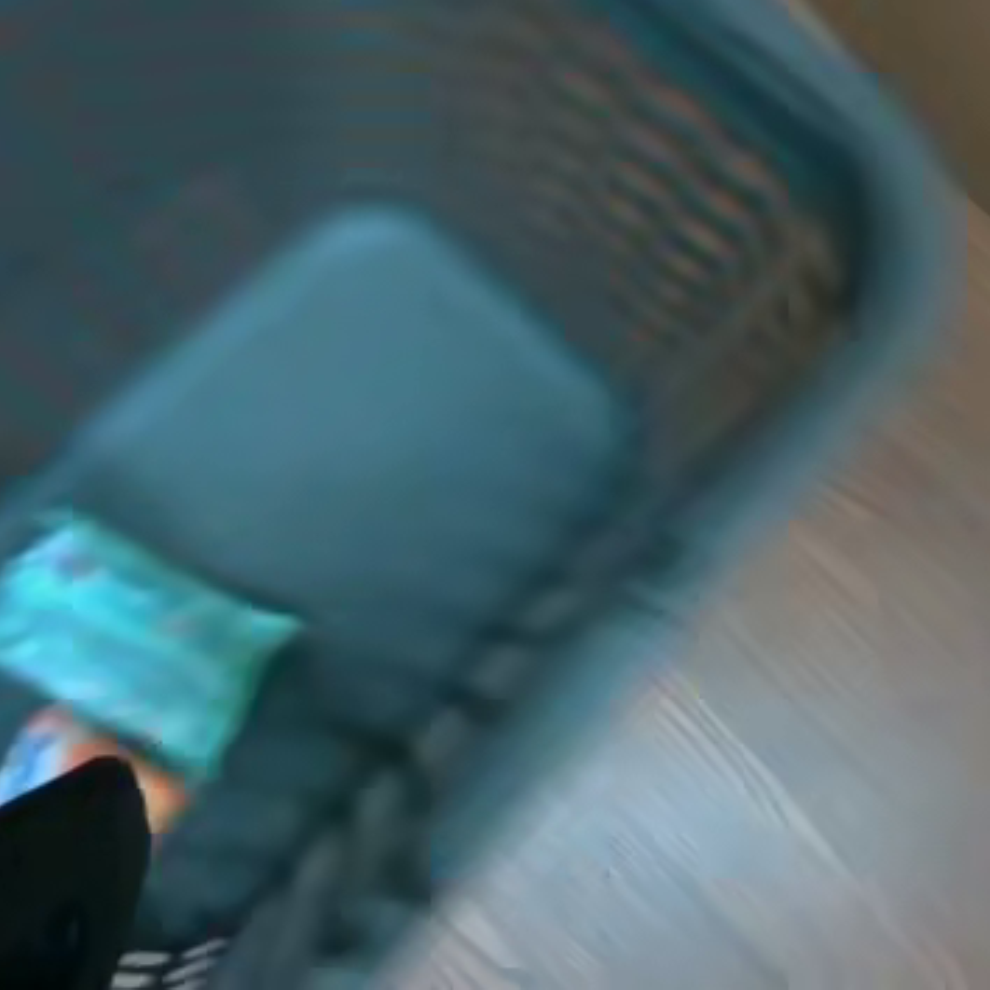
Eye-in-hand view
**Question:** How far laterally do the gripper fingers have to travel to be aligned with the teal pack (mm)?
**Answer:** 238 mm left

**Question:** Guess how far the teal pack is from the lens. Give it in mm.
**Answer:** 421 mm

